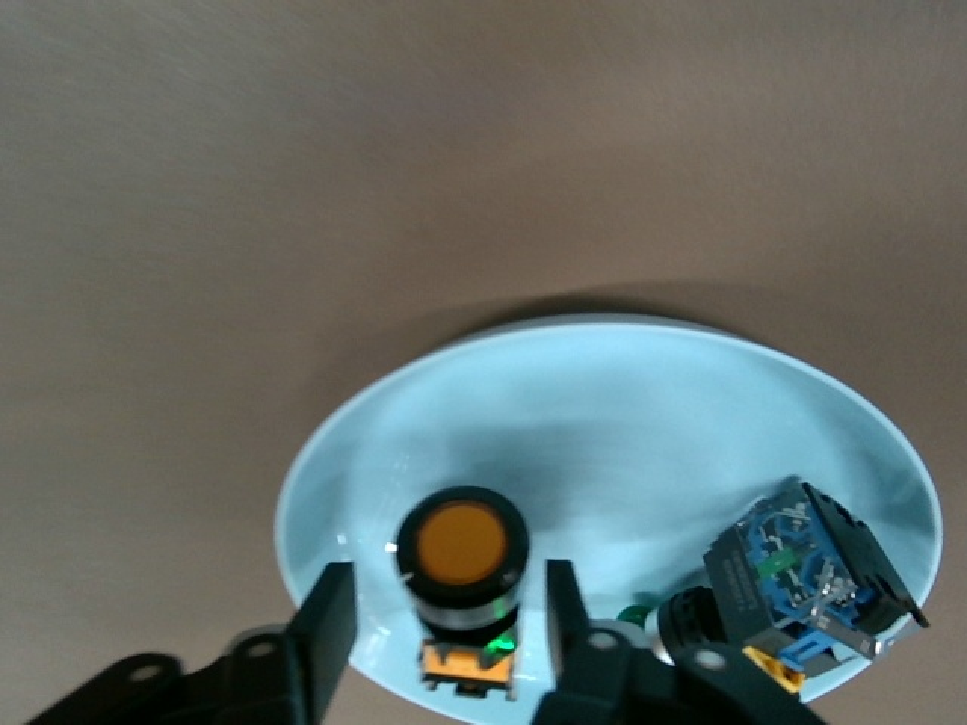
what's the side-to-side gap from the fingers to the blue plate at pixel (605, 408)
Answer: right by 4.1 cm
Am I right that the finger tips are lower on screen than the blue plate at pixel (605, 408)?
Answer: yep
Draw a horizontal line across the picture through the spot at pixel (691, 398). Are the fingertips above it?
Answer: nope
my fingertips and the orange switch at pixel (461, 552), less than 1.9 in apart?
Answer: yep
